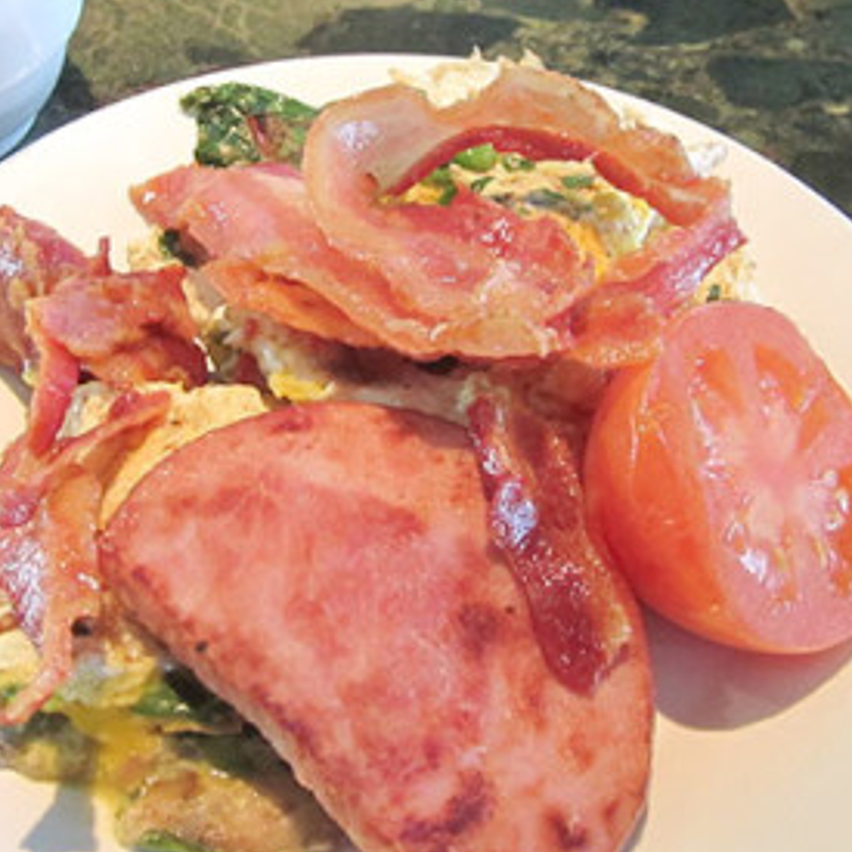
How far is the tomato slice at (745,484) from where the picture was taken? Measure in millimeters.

324 millimeters

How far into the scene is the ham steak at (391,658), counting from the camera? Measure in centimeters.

30.5 centimeters

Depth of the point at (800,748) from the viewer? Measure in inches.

12.5 inches

